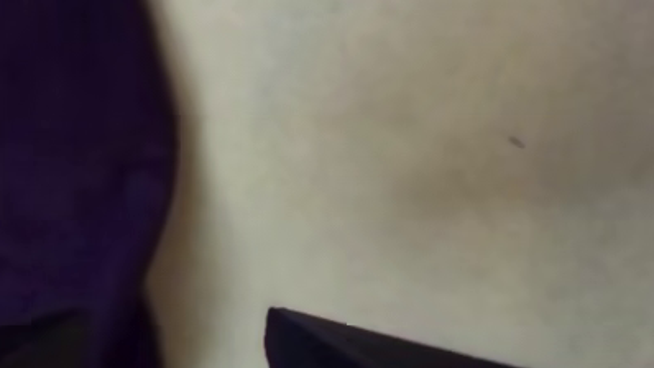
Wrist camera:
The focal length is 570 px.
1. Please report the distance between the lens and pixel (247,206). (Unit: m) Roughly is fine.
0.14 m
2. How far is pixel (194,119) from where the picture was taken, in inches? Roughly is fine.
6 in
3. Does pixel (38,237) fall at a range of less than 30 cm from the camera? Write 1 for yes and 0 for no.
1
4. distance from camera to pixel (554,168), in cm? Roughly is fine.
12 cm
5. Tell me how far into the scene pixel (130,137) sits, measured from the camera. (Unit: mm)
144 mm
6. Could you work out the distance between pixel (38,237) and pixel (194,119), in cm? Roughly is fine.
7 cm
